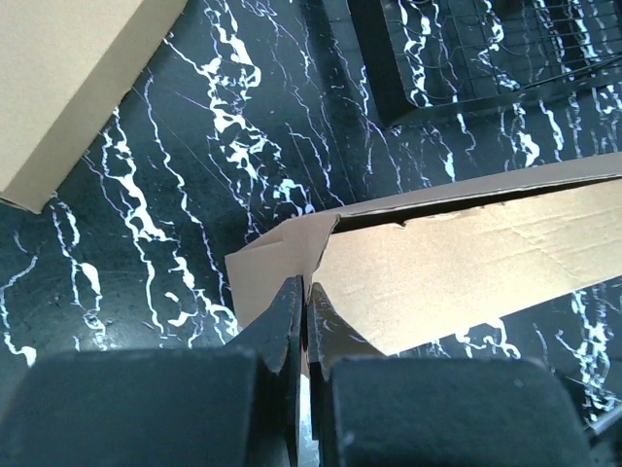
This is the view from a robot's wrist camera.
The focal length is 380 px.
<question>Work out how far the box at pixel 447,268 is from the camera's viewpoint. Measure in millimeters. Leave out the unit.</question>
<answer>182</answer>
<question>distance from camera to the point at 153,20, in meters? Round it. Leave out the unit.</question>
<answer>0.30</answer>
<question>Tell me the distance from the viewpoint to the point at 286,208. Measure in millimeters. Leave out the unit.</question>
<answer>359</answer>
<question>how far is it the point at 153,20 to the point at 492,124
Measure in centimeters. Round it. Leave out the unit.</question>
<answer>37</answer>
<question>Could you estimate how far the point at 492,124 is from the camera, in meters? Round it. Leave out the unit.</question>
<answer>0.45</answer>
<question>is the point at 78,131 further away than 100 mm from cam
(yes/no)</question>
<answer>Yes.</answer>
